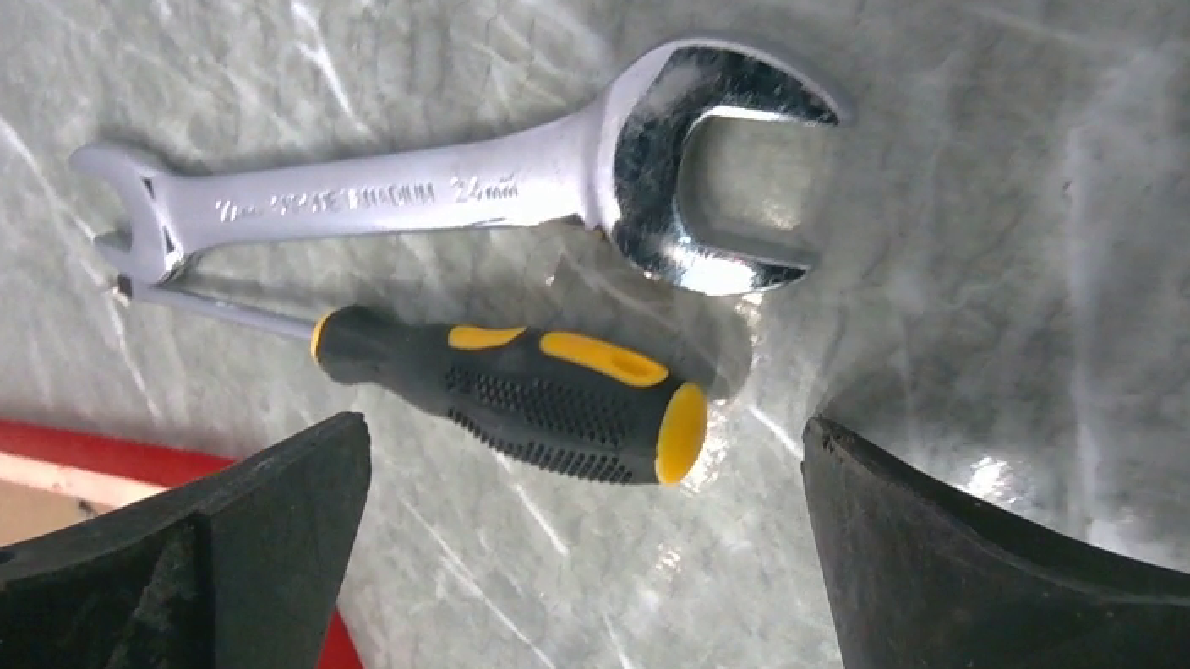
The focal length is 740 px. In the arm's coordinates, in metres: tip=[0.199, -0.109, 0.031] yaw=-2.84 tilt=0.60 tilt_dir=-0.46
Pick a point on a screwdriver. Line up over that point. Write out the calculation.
Screwdriver: pixel (560, 399)
Going straight down, the gripper lands at: (583, 429)
Gap right in the image ≈ -0.004 m
Gap up in the image ≈ 0.007 m
Image right, in the arm's axes = (cos(yaw), sin(yaw)) = (cos(-2.84), sin(-2.84)) = (-0.955, -0.297)
Image up, in the arm's axes = (-sin(yaw), cos(yaw)) = (0.297, -0.955)
Move = gap right × image right + gap up × image up = -0.004 × (-0.955, -0.297) + 0.007 × (0.297, -0.955) = (0.006, -0.005) m
Target = tip + move = (0.199, -0.109) + (0.006, -0.005) = (0.205, -0.114) m
Distance to move = √(0.006² + (-0.005)²) = 0.008 m
Lined up to begin with (within 0.02 m)? 0.008 < 0.02, so yes
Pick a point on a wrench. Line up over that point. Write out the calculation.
Wrench: pixel (585, 168)
Going straight down, the gripper lands at: (583, 429)
Gap right in the image ≈ -0.007 m
Gap up in the image ≈ 0.049 m
Image right, in the arm's axes = (cos(yaw), sin(yaw)) = (cos(-2.84), sin(-2.84)) = (-0.955, -0.297)
Image up, in the arm's axes = (-sin(yaw), cos(yaw)) = (0.297, -0.955)
Move = gap right × image right + gap up × image up = -0.007 × (-0.955, -0.297) + 0.049 × (0.297, -0.955) = (0.021, -0.045) m
Target = tip + move = (0.199, -0.109) + (0.021, -0.045) = (0.220, -0.154) m
Distance to move = √(0.021² + (-0.045)²) = 0.050 m
Lined up to begin with (within 0.02 m)? 0.050 ≥ 0.02, so no
